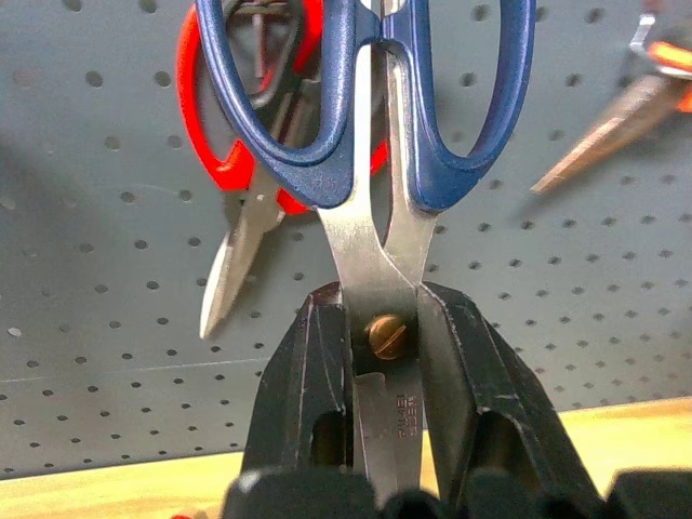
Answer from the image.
What depth would a depth sensor at the camera report for the hanging red-handled scissors at (234, 161)? Report lengths in centimetres.
=> Around 16.6 cm.
What depth would a depth sensor at the camera report for point (268, 45)? Report lengths in centimetres.
=> Around 14.6 cm.
What depth would a depth sensor at the camera report for the blue-handled scissors at (368, 131)? Report lengths in centimetres.
=> Around 9.0 cm.
What depth would a depth sensor at the camera report for point (668, 496)? Report lengths in centimetres.
=> Around 4.7 cm.
What depth would a depth sensor at the camera report for point (462, 176)? Report lengths in centimetres.
=> Around 9.4 cm.
What depth would a depth sensor at the camera report for point (534, 208)? Report lengths in centimetres.
=> Around 21.2 cm.
